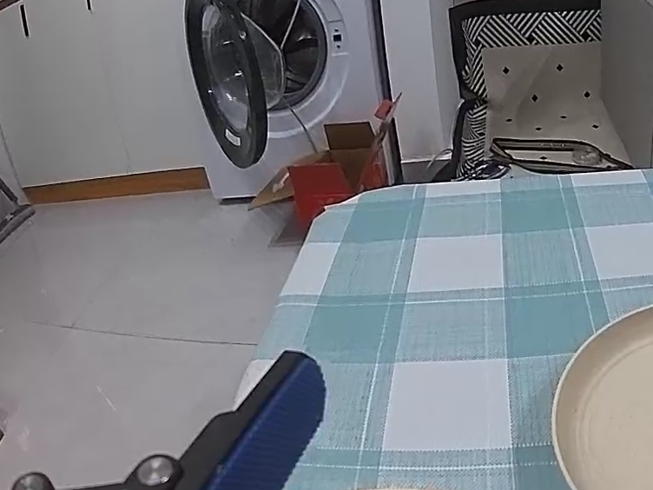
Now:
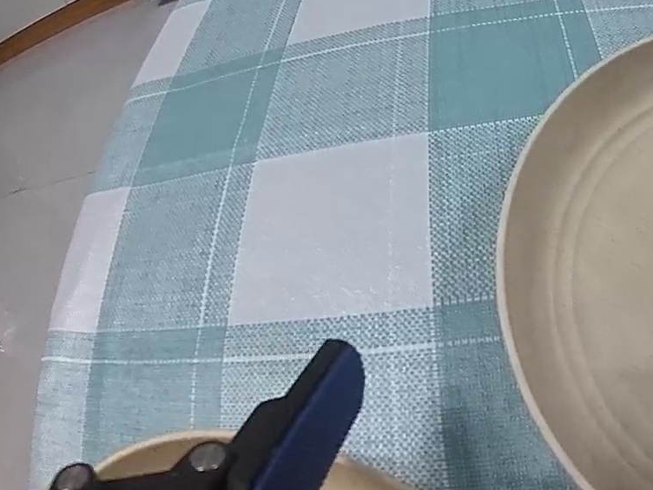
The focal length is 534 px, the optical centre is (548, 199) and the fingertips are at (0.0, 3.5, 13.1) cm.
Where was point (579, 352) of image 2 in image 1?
[592, 467]
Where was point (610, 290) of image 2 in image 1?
[609, 440]
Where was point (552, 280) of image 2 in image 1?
[579, 433]
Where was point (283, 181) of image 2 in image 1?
[415, 375]
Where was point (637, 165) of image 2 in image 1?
[626, 380]
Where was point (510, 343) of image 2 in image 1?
[561, 463]
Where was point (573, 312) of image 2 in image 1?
[594, 451]
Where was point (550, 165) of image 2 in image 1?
[579, 378]
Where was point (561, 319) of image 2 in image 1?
[588, 454]
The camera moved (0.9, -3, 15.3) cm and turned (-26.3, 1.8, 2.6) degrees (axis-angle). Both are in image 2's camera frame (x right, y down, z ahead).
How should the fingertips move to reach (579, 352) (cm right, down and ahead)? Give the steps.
Match in image 1: (592, 467)
Lens distortion: too large to triangulate
Depth by eye ~ 14.3 cm
Right of the camera = (x - centre x) * depth / focal length = (579 - 548) * 14.3 / 534 = 0.8 cm
Down from the camera = (y - centre y) * depth / focal length = (352 - 199) * 14.3 / 534 = 4.1 cm
Offset = (right, down, depth) - fingertips = (0.8, 4.1, 14.3) - (0.0, 3.5, 13.1) = (0.8, 0.6, 1.2) cm
Between the fingers? maybe
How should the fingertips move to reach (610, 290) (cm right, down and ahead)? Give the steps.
Match in image 1: (609, 440)
Lens distortion: too large to triangulate
Depth by eye ~ 15.6 cm
Right of the camera = (x - centre x) * depth / focal length = (610 - 548) * 15.6 / 534 = 1.8 cm
Down from the camera = (y - centre y) * depth / focal length = (290 - 199) * 15.6 / 534 = 2.7 cm
Offset = (right, down, depth) - fingertips = (1.8, 2.7, 15.6) - (0.0, 3.5, 13.1) = (1.8, -0.8, 2.5) cm
Between the fingers? no
